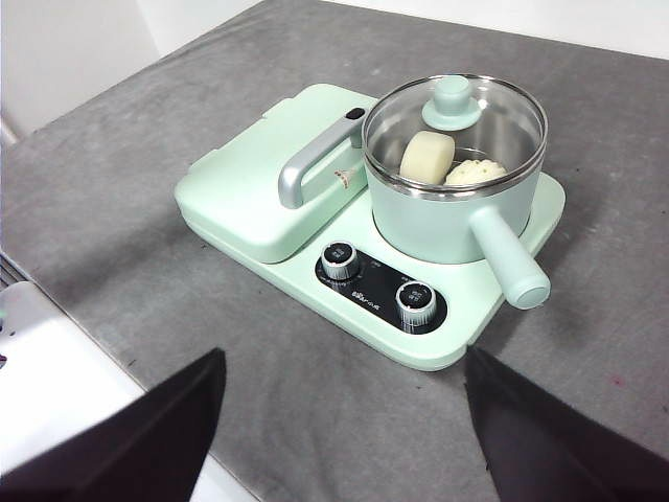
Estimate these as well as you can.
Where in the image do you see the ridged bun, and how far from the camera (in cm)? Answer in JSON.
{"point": [476, 173], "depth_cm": 40}

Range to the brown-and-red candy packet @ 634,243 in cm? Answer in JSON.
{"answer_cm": null}

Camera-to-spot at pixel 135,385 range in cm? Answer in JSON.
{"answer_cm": 46}

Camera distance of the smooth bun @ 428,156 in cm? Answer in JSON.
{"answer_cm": 43}

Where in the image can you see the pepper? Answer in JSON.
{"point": null}

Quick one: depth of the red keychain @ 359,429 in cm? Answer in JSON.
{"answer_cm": null}

